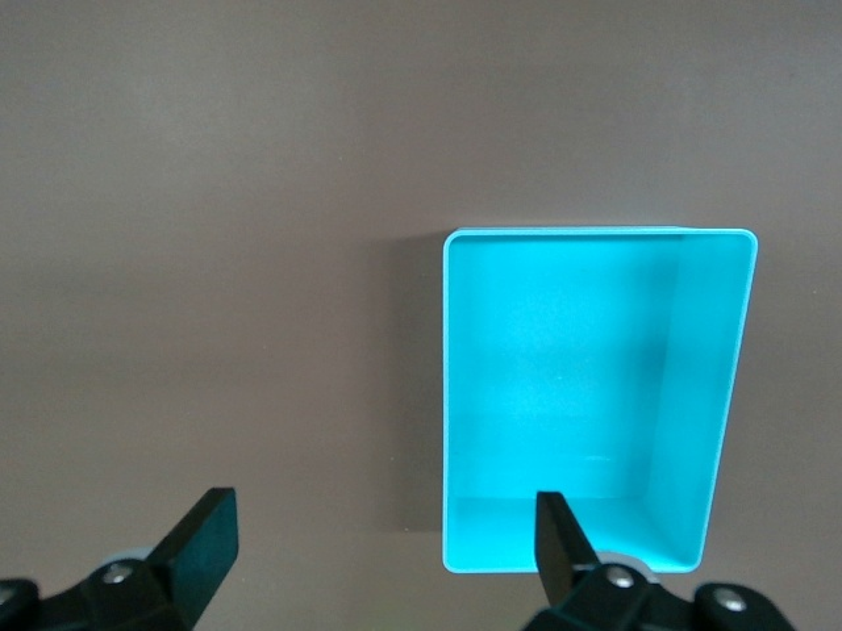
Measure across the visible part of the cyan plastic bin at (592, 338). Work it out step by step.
Physical span ≈ 26.0 cm
Edge pixels: (445, 399), (729, 399)
Apparent span = 729 - 445 = 284 px
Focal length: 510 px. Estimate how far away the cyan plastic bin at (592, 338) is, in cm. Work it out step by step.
Distance from the camera = focal length × physical span / apparent span = 510 × 26.0 / 284 = 46.7 cm
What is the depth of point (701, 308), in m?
0.459
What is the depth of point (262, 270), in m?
0.503
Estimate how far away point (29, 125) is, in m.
0.469
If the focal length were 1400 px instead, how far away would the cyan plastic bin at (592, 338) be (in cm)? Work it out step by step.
Distance from the camera = focal length × physical span / apparent span = 1400 × 26.0 / 284 = 128.2 cm
